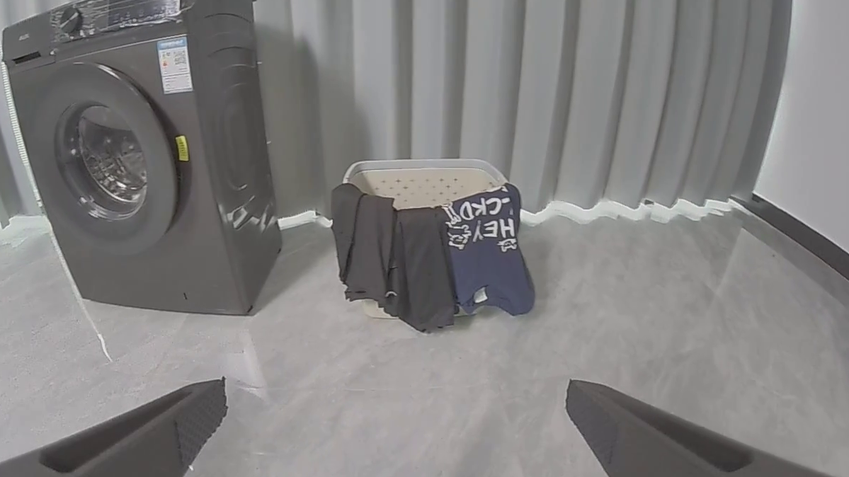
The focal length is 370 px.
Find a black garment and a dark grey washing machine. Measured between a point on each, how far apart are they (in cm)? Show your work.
Black garment: pixel (418, 277), depth ≈ 79.4 cm
Dark grey washing machine: pixel (134, 88), depth ≈ 64.1 cm
Offset across the image ≈ 70.1 cm
Depth offset = 79.4 - 64.1 = 15.3 cm
Total distance = √(offset across the image² + depth offset²) = √(70.1² + 15.3²) = 71.8 cm
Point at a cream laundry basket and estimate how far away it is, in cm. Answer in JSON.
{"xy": [418, 183], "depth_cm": 102.2}
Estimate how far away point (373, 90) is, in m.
1.248
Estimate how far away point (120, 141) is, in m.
0.792
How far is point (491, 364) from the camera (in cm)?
77.6
